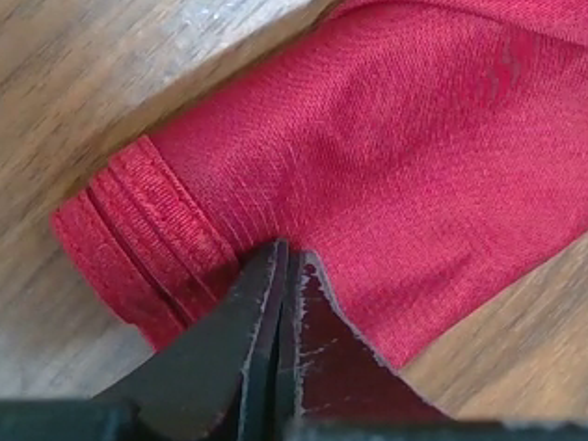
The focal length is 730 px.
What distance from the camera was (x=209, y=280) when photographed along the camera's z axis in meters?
0.141

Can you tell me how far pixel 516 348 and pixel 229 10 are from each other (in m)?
0.122

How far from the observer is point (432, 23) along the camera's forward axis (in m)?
0.136

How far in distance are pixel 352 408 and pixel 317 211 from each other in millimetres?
74

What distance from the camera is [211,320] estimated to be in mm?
104

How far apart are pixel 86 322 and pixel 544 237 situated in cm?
10.3

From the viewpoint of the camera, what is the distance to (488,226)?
0.161m

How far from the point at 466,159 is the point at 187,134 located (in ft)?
0.194

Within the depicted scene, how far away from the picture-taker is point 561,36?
0.474 ft

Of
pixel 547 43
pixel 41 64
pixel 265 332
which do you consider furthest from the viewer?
pixel 547 43

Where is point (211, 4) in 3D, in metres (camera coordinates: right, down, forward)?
(-0.015, -0.039, 0.130)

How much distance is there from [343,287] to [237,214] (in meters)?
0.031

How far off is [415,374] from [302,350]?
102 millimetres

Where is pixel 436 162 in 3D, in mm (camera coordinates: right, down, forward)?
(30, -12, 150)

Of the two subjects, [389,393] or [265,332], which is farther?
[265,332]

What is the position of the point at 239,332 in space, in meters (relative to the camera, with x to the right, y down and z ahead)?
(-0.007, 0.015, 0.100)

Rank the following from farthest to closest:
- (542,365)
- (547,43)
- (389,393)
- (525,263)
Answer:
(542,365) > (525,263) > (547,43) > (389,393)

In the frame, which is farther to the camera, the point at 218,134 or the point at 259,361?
the point at 218,134

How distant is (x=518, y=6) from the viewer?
0.457 ft

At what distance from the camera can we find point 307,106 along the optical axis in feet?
0.442

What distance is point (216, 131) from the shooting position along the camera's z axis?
0.133 meters

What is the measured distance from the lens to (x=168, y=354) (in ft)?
0.304

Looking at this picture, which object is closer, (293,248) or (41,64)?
(41,64)
